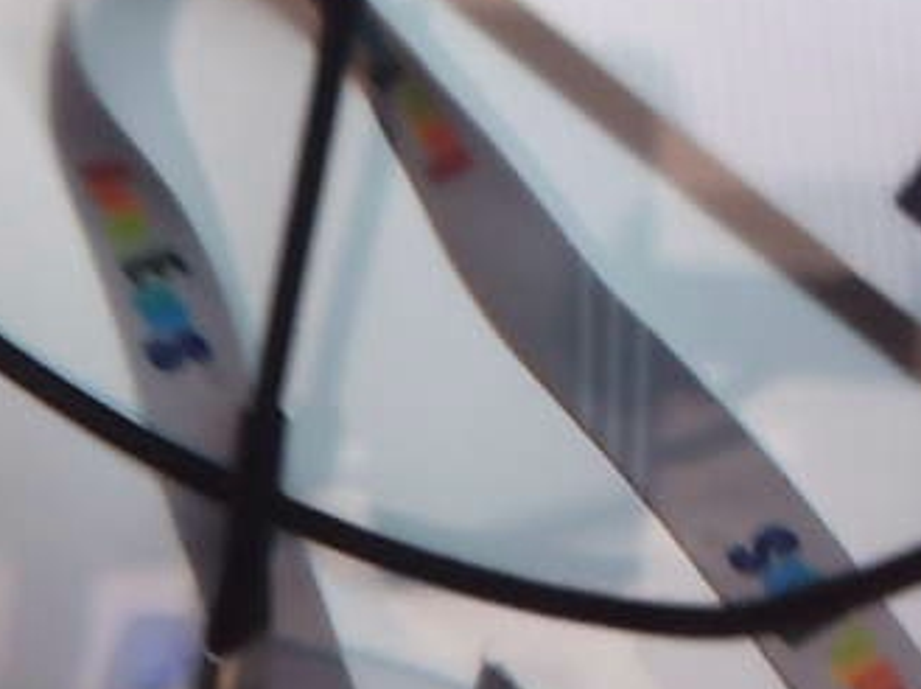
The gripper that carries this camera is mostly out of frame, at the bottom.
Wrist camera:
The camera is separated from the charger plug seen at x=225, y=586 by one hundred forty-eight millimetres.
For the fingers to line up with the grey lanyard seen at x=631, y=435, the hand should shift forty-five millimetres right.
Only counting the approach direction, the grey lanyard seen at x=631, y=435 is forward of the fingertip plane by fifty millimetres.
